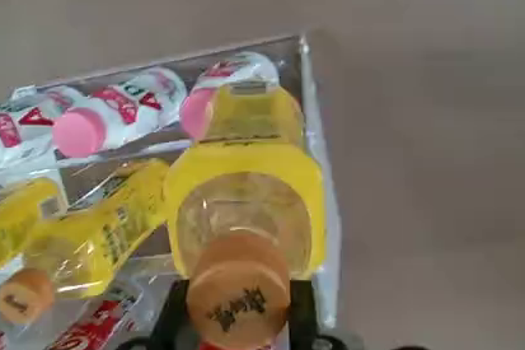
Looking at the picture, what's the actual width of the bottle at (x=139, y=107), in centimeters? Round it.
5 centimetres
